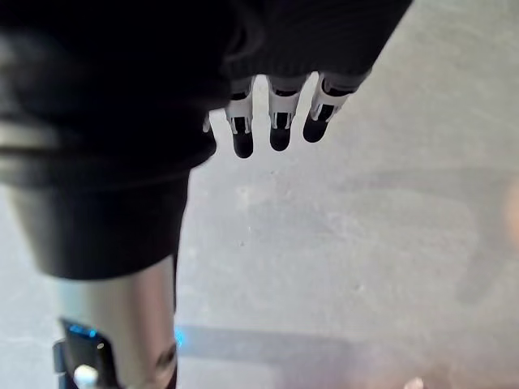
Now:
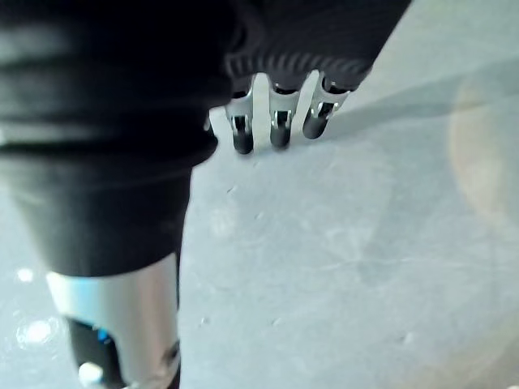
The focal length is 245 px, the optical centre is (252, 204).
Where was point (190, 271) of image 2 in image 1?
[227, 221]
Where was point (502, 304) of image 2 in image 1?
[419, 296]
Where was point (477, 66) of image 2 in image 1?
[468, 134]
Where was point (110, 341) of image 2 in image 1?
on the gripper
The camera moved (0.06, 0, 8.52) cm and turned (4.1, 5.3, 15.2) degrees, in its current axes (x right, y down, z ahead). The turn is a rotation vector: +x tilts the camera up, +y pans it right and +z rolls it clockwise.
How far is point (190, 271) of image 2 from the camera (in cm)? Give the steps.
In image 1: (227, 221)
Lens distortion: small
With the camera's turn undone = (227, 221) rotated by (-4.1, -5.3, -15.2) degrees = (212, 248)
Shift in y = 248 - 271 = -23 px
Pixels from centre = 248 - 204 = 44 px
Depth = (focal length * move down - pixels from centre * move ahead) / shift = (245 * 0 - 44 * 8.52) / (-23) = (0 - 374.88) / (-23) = -374.88 / (-23) = 16.3 cm
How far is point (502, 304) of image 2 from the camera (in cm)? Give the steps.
In image 1: (419, 296)
Lens distortion: too large to triangulate
Estimated depth ~ 13.9 cm
